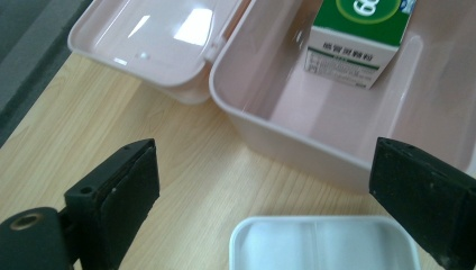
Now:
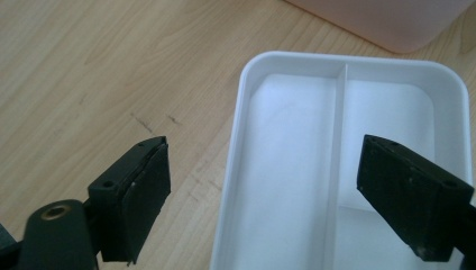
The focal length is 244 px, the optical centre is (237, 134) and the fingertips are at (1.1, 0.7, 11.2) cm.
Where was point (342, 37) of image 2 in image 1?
[309, 181]
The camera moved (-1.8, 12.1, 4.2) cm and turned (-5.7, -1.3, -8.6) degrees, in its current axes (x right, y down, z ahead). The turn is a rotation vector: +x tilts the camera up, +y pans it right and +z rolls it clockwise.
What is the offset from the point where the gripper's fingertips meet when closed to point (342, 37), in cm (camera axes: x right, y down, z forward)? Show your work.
Match in image 1: (309, 181)
Lens distortion: small
With the camera's turn undone = (309, 181) rotated by (5.7, 1.3, 8.6) degrees = (308, 167)
Parallax in y = 167 - 37 = 130 px
Pixels from centre = 167 - 134 = 33 px
Depth = (focal length * move down - pixels from centre * move ahead) / parallax = (244 * 12.1 - 33 * 4.2) / 130 = (2952.4 - 138.6) / 130 = 2813.8 / 130 = 21.6 cm
Right of the camera ~ 9.5 cm
Down from the camera ~ -8.6 cm
From the fingertips = (right, down, depth) - fingertips = (9.5, -8.6, 21.6) - (1.1, 0.7, 11.2) = (8.4, -9.3, 10.4) cm
Is that point where the fingertips would close? no
